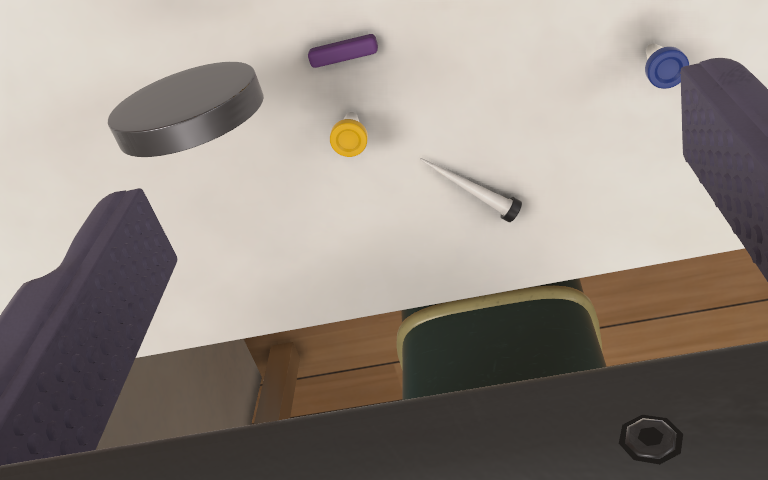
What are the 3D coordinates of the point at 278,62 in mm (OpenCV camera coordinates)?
(-87, -146, 595)

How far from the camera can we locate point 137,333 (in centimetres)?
14.2

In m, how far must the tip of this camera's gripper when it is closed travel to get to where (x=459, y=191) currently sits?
0.514

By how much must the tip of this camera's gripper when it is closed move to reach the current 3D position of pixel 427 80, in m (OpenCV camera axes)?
(0.031, -0.118, 0.449)

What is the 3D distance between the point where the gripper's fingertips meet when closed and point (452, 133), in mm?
485

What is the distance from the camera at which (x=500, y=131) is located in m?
0.626

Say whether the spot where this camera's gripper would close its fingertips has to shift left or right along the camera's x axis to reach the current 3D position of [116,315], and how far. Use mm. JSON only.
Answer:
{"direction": "left", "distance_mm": 54}

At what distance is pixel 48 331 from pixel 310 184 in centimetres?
54.7

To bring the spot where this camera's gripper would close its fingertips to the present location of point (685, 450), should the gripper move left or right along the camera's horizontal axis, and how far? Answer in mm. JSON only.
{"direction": "right", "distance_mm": 19}

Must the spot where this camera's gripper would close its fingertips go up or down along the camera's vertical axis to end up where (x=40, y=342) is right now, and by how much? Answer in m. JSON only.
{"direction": "down", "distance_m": 0.031}

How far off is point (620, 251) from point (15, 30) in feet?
1.850

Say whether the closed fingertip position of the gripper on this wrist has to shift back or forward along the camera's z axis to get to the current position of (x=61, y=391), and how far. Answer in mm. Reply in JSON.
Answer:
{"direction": "back", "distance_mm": 37}

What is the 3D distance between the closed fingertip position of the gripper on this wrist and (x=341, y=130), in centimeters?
43.5

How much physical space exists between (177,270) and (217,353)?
2.854ft

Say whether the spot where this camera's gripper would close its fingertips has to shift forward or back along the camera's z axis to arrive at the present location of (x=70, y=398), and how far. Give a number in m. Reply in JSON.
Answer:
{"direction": "back", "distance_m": 0.035}

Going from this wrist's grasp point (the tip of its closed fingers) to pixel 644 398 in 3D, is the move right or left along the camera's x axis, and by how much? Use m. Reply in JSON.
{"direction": "right", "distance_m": 0.017}

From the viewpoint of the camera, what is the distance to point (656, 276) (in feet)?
5.595

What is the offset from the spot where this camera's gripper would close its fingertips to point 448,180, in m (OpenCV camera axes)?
(0.054, -0.039, 0.503)

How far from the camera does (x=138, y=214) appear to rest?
0.497 feet

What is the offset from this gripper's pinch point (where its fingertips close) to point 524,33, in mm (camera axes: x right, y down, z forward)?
(107, -150, 425)
